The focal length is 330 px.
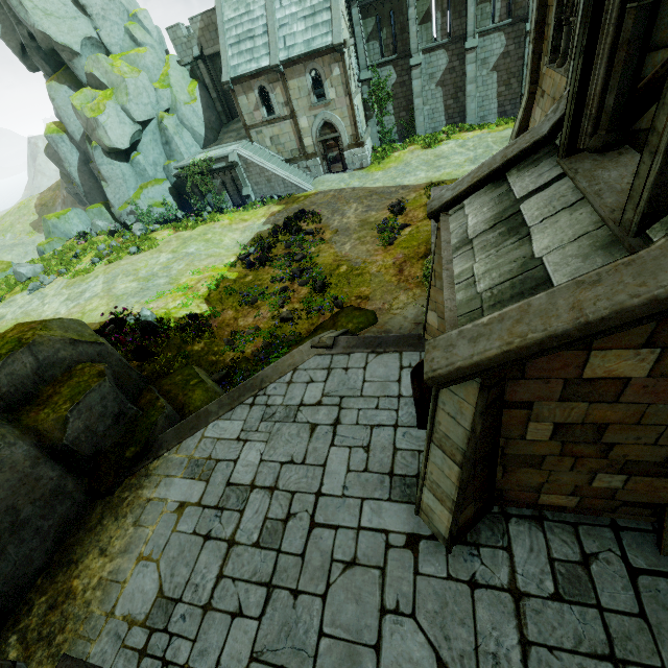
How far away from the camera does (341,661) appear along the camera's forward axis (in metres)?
5.10

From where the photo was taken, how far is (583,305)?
2889 millimetres

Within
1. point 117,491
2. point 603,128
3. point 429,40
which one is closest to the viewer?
point 603,128

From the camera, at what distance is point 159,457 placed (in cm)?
887

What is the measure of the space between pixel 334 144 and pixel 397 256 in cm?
1682

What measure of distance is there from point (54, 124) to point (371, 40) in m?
27.0

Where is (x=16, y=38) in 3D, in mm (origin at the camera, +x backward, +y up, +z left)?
(-28328, 25097, 26956)

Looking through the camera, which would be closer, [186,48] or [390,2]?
[390,2]

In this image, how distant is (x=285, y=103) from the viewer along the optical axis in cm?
2377

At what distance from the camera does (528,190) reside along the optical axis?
497cm

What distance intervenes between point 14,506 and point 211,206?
2547 cm

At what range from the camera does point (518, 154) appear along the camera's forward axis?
5.55 meters

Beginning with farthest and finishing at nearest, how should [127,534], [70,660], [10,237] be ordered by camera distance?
[10,237] → [127,534] → [70,660]

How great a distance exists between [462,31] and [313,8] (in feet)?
33.7

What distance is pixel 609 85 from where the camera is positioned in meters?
4.06

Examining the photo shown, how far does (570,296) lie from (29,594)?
1116 centimetres

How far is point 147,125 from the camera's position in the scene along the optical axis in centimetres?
2614

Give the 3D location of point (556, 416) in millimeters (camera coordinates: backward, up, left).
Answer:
(-4039, -1003, -2695)

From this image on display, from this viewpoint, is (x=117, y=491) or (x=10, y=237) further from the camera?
(x=10, y=237)

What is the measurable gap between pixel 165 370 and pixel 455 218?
11.0 meters

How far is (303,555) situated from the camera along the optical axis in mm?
6289

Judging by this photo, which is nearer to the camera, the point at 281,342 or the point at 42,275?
the point at 281,342

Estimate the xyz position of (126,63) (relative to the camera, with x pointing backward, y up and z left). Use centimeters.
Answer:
(-2488, 2017, 1543)
